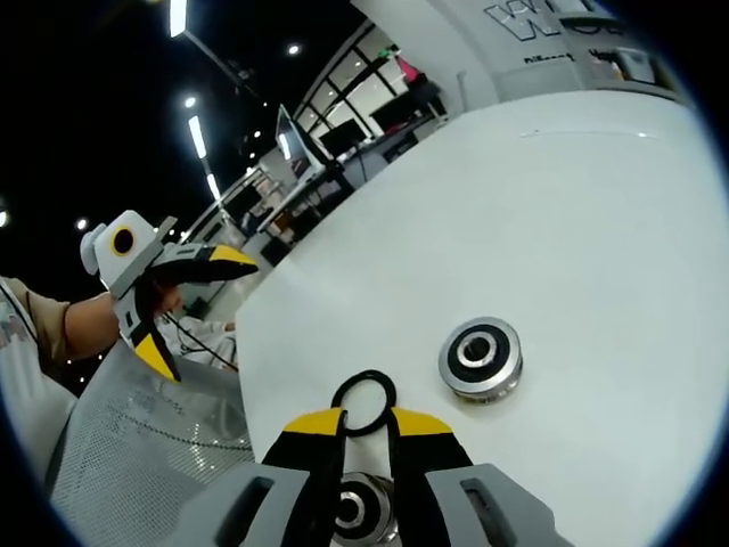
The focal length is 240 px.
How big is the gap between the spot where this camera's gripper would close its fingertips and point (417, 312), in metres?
0.075

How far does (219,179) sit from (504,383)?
195.42 inches

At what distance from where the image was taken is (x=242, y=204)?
9.580 ft

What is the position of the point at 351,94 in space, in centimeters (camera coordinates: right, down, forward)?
(-24.8, -304.4, 282.7)

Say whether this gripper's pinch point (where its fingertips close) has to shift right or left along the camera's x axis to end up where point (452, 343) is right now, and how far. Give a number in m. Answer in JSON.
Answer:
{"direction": "right", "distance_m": 0.040}

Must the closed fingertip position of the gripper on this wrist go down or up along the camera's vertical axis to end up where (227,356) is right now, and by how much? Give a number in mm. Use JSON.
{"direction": "down", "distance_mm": 197}

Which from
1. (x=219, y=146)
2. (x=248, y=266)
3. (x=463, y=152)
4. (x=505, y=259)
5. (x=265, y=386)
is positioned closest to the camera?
(x=505, y=259)

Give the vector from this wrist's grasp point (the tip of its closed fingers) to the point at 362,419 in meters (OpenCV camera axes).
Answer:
(-0.007, 0.019, 0.009)

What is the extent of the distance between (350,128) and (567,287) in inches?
107.97

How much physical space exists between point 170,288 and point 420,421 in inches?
11.09

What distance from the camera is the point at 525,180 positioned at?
0.205 meters

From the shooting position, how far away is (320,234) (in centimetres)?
52.1

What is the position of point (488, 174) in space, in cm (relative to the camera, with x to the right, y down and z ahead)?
(15.9, -15.1, 26.3)

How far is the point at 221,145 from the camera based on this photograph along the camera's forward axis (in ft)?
9.150

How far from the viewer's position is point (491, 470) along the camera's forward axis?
0.145 feet

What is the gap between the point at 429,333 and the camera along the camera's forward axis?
154 mm

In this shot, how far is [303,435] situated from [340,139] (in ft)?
8.700

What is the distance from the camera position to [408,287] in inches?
7.94

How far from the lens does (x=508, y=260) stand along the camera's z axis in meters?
0.153

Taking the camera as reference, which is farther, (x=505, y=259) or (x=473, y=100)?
(x=473, y=100)

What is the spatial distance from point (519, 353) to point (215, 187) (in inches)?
196.07

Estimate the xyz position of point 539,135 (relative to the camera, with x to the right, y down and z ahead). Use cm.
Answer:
(28.9, -26.0, 26.3)

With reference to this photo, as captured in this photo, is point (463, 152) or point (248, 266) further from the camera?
point (463, 152)

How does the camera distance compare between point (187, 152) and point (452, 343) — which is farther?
point (187, 152)

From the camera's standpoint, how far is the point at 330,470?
0.204 feet

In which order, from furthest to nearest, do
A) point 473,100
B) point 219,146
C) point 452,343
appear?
point 219,146 > point 473,100 > point 452,343

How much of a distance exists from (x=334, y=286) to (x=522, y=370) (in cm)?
22.9
